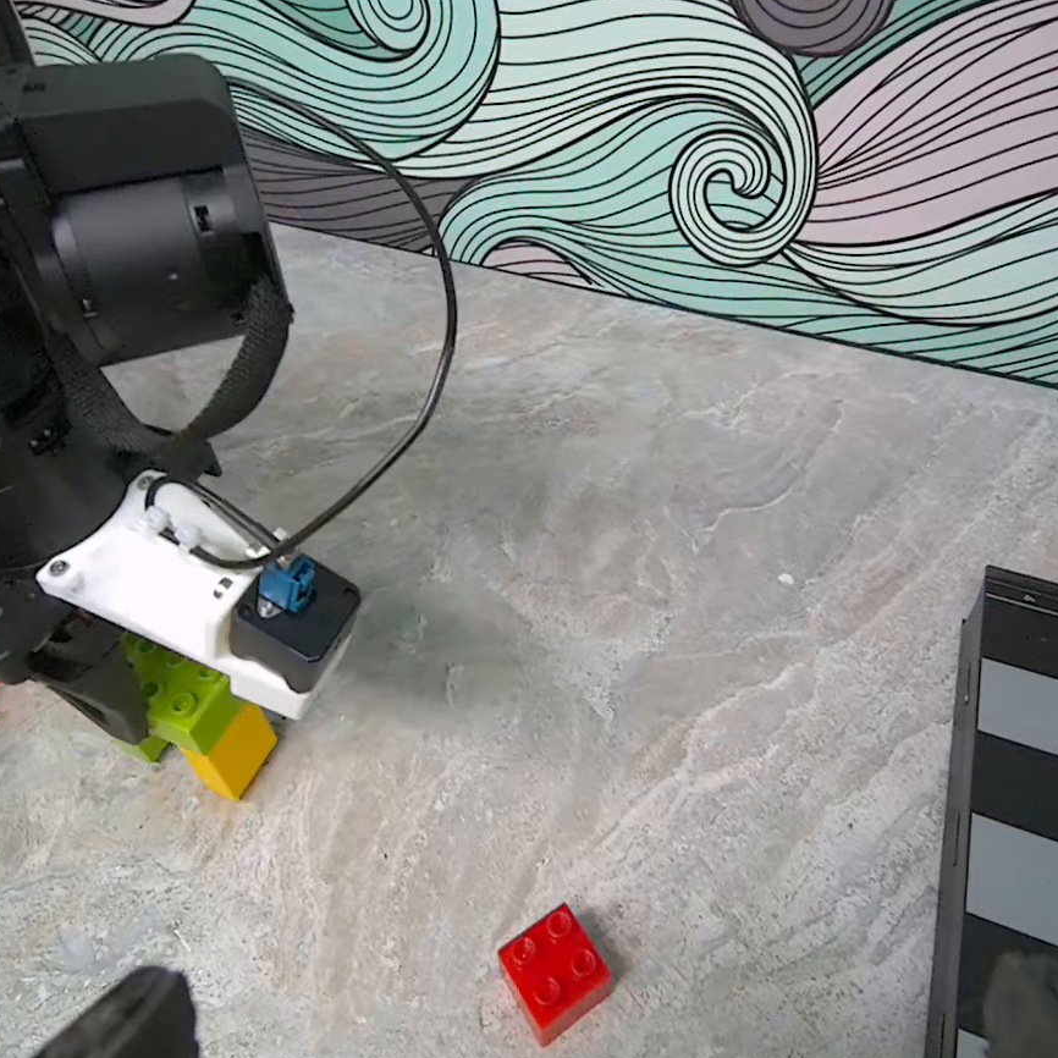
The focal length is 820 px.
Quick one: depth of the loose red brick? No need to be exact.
Roughly 12 in from the viewpoint.
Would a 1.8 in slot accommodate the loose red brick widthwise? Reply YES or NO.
YES
